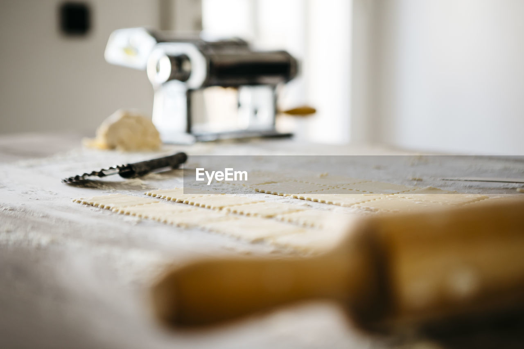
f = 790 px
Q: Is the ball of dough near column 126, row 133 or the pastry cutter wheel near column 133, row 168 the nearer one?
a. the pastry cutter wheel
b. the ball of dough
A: a. the pastry cutter wheel
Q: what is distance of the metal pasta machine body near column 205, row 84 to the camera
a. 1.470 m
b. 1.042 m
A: b. 1.042 m
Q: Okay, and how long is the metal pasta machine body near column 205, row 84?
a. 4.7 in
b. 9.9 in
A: b. 9.9 in
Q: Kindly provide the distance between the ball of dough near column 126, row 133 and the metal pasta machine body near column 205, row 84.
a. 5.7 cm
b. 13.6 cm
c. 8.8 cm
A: b. 13.6 cm
